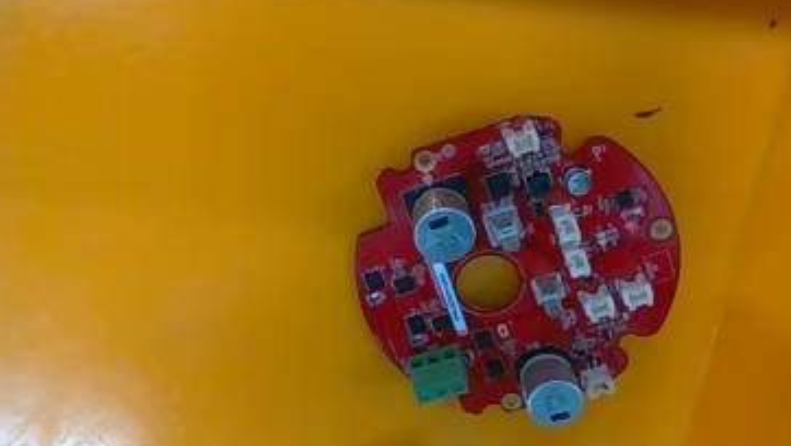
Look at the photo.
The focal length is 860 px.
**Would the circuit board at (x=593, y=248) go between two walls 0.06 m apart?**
No.

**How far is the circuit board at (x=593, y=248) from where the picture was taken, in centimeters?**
Relative to the camera, the circuit board at (x=593, y=248) sits at a depth of 24.1 cm.

